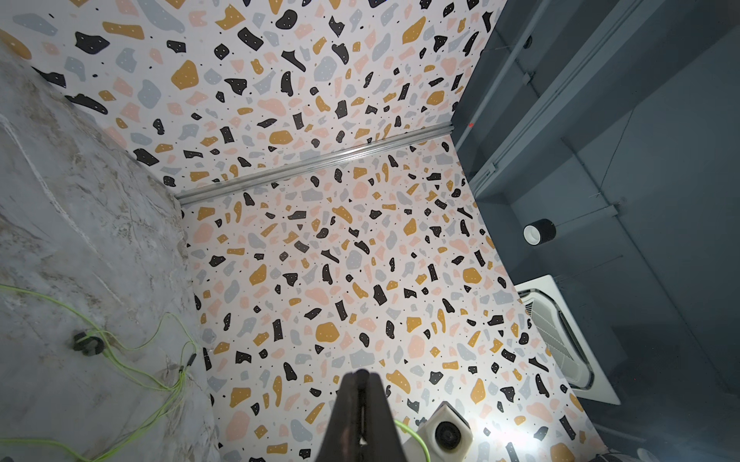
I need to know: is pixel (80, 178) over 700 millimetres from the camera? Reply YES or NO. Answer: NO.
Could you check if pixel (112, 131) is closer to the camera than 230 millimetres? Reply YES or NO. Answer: NO.
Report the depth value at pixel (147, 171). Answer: About 642 millimetres.
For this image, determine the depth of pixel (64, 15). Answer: About 377 millimetres.
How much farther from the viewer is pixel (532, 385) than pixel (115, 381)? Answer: About 461 millimetres.
